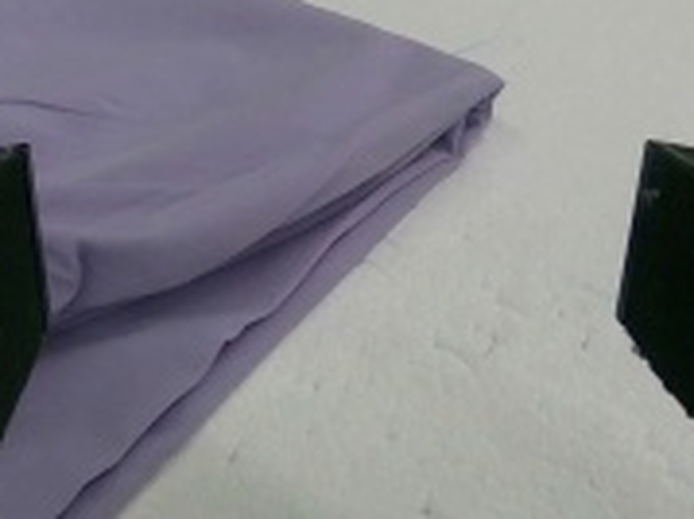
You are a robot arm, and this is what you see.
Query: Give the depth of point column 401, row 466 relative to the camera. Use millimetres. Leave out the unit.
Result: 165
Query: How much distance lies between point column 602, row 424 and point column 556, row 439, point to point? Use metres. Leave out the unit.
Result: 0.011
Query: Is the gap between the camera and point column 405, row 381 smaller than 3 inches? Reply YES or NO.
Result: NO
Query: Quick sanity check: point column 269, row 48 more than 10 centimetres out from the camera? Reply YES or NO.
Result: YES
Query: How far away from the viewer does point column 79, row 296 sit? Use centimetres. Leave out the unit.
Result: 16.4
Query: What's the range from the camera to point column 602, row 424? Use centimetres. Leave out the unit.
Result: 17.5
